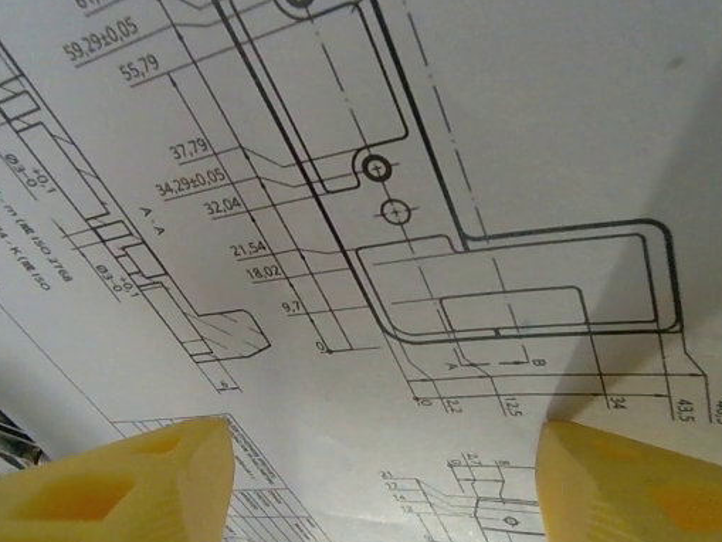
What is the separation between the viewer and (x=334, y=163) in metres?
0.071

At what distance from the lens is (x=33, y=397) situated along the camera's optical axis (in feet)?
0.469

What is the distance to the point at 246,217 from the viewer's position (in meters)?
0.082

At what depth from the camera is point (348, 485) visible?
12.3cm

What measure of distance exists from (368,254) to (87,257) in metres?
0.054

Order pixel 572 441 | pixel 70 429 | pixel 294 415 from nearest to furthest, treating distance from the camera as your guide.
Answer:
pixel 572 441, pixel 294 415, pixel 70 429

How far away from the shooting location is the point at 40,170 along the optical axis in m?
0.090

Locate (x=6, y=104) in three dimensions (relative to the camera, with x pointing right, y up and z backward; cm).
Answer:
(-5.3, 2.5, -8.3)

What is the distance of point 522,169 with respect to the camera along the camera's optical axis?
0.063 meters

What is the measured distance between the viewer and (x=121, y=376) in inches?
4.85

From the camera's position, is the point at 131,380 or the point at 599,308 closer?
the point at 599,308

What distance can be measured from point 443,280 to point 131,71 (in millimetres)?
50

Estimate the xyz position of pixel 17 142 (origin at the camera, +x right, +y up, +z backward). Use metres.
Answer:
(-0.054, 0.020, -0.087)

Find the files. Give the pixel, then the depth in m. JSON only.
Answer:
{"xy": [494, 117], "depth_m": 0.061}

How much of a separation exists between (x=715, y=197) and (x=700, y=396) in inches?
1.28

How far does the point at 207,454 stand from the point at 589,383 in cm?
5.7

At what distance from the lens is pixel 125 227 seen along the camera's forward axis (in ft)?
0.302

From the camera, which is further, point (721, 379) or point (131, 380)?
point (131, 380)
